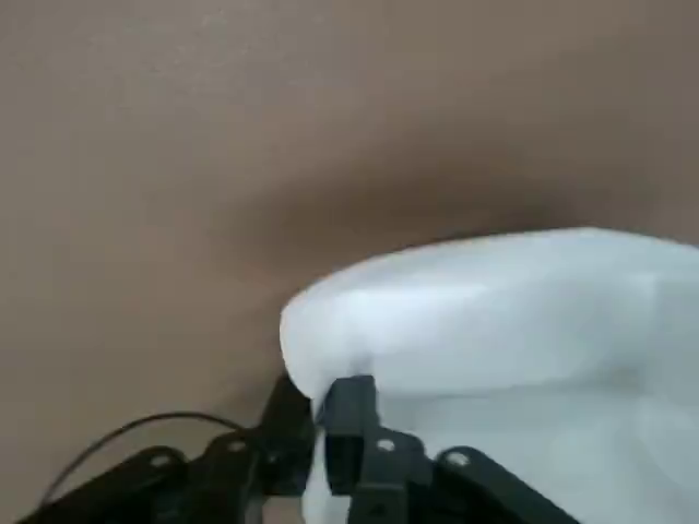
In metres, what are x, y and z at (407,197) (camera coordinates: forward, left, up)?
(0.149, -0.019, 0.024)

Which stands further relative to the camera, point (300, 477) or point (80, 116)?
point (80, 116)

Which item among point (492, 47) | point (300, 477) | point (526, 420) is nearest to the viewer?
point (300, 477)

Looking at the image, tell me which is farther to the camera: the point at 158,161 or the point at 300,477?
the point at 158,161

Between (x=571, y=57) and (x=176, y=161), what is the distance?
0.135m

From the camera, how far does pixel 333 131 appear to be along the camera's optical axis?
142 millimetres

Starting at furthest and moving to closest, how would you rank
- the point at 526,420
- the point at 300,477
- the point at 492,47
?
the point at 526,420 → the point at 492,47 → the point at 300,477

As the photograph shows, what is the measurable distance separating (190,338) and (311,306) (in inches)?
2.58

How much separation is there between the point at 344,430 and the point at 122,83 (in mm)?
129

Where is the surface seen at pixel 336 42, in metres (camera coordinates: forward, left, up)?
(0.132, 0.005, 0.071)

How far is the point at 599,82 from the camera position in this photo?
0.136 metres

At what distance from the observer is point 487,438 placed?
0.153 metres

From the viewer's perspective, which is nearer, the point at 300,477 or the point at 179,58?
the point at 300,477

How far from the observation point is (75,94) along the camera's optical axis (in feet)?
0.452

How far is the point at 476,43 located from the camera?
0.434ft

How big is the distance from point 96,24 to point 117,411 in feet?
0.488

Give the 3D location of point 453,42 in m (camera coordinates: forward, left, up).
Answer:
(0.132, -0.032, 0.071)

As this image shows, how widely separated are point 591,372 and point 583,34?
0.386 feet

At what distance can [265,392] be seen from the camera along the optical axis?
177mm

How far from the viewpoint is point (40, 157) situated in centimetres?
14.5

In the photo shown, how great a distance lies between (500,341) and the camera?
151 millimetres

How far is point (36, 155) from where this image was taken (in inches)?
5.69

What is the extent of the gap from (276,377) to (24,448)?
0.401 ft
